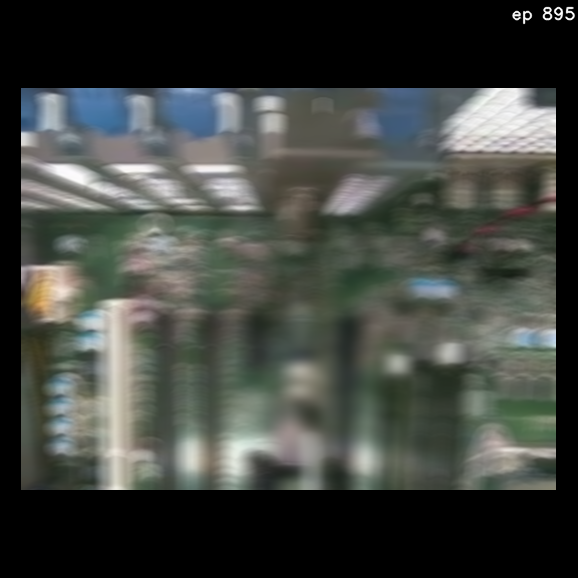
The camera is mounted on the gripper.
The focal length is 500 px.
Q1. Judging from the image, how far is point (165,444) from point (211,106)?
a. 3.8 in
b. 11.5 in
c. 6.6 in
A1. c. 6.6 in

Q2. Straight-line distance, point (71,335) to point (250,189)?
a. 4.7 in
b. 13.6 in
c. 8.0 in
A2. a. 4.7 in

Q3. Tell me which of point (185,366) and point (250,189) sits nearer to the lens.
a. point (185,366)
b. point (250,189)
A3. b. point (250,189)

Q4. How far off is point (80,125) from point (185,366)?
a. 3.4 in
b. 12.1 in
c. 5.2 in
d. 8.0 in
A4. c. 5.2 in

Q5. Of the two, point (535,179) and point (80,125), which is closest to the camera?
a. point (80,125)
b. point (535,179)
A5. a. point (80,125)

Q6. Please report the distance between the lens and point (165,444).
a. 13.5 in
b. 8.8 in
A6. b. 8.8 in

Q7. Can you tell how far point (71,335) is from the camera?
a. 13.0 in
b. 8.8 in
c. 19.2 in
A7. b. 8.8 in

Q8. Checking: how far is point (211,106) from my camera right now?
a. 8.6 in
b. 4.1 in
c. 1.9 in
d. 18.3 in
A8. b. 4.1 in

